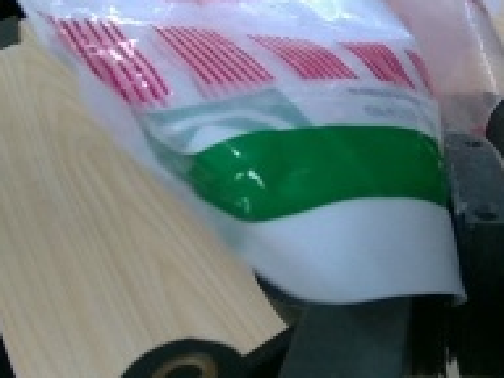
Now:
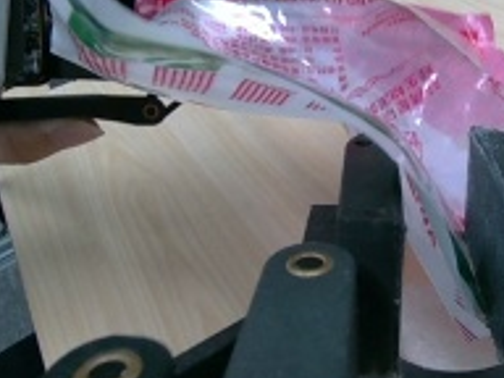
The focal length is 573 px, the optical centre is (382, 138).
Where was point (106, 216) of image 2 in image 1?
[55, 174]
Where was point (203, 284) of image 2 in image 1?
[157, 234]
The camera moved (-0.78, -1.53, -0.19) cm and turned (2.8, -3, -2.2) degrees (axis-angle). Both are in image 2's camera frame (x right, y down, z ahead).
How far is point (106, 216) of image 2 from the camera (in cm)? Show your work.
In image 1: (55, 174)
Lens distortion: small
Without the rotation = (55, 174) rotated by (-2.8, 3, 2.2) degrees = (91, 189)
Disparity in y = 189 - 216 = -27 px
Pixels from centre = 189 - 138 = 51 px
Depth = (focal length * move down - pixels from centre * move ahead) / disparity = (573 * (-1.53) - 51 * (-0.19)) / (-27) = (-876.69 - (-9.69)) / (-27) = -867 / (-27) = 32.1 cm
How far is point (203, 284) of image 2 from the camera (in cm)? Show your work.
In image 1: (157, 234)
Lens distortion: small
Without the rotation = (157, 234) rotated by (-2.8, 3, 2.2) degrees = (185, 253)
Disparity in y = 253 - 284 = -31 px
Pixels from centre = 253 - 138 = 115 px
Depth = (focal length * move down - pixels from centre * move ahead) / disparity = (573 * (-1.53) - 115 * (-0.19)) / (-31) = (-876.69 - (-21.85)) / (-31) = -854.84 / (-31) = 27.6 cm
